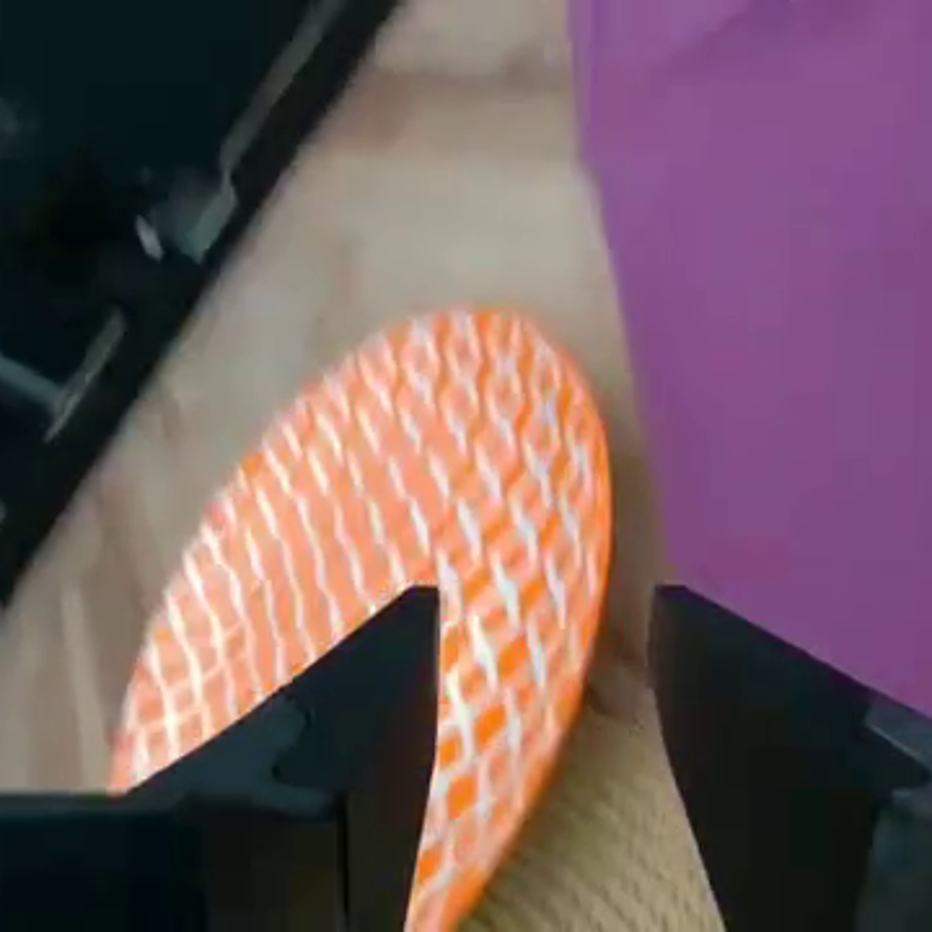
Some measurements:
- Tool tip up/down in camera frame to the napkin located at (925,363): up
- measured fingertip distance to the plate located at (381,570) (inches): 6.2
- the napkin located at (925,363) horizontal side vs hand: right
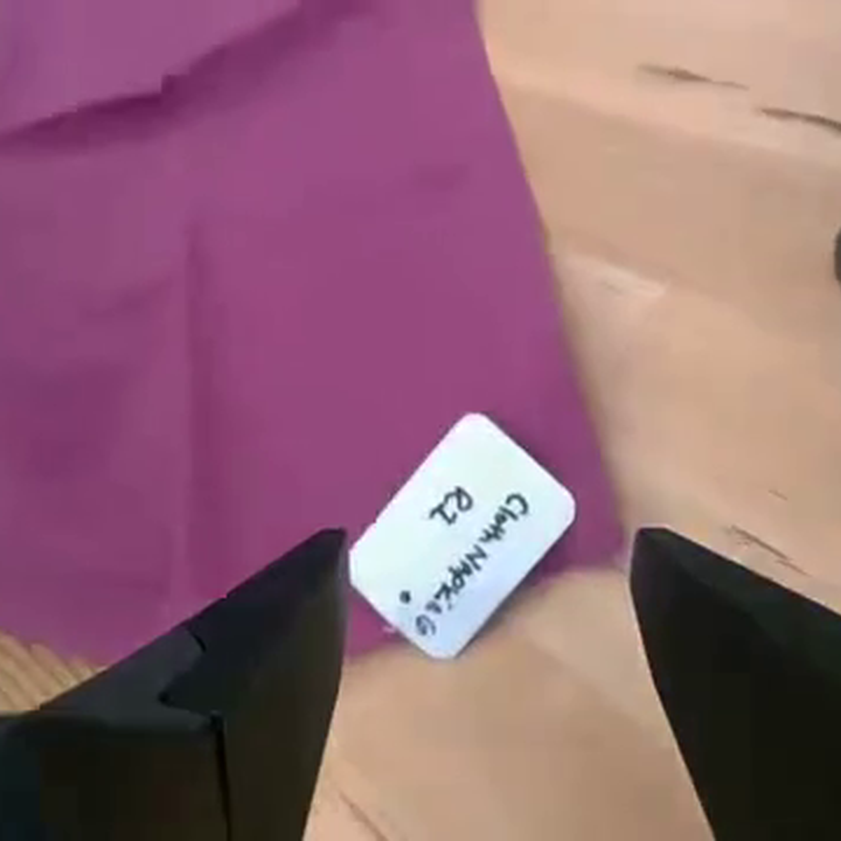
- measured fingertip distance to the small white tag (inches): 2.2
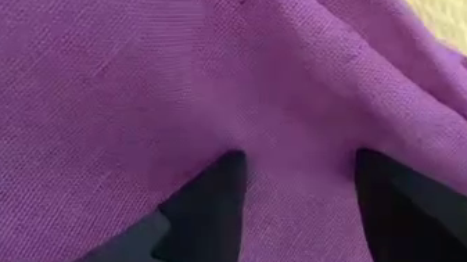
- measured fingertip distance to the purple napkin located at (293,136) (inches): 0.4
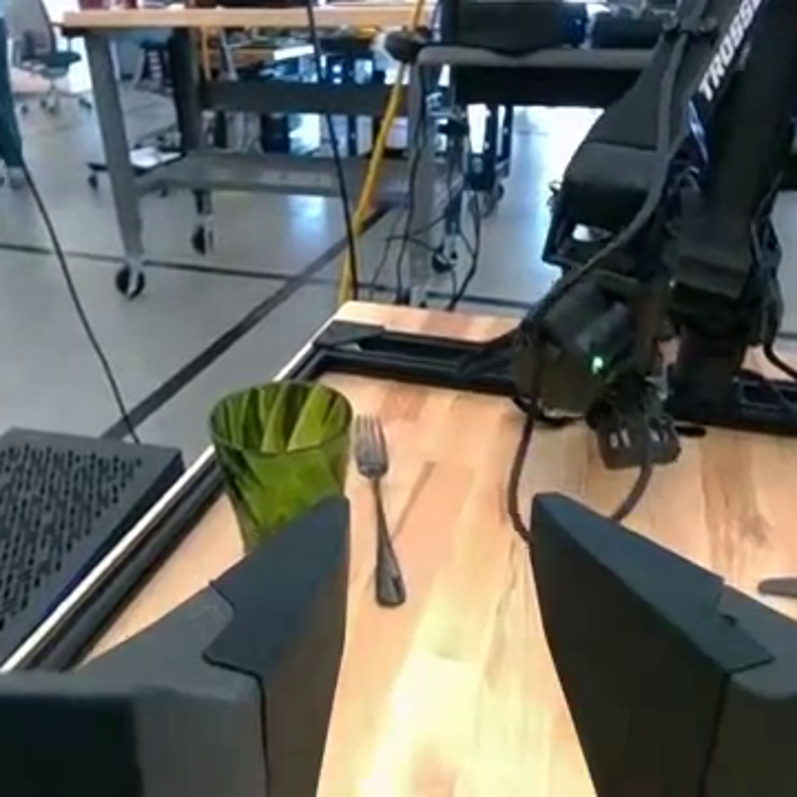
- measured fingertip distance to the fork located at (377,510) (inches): 17.5
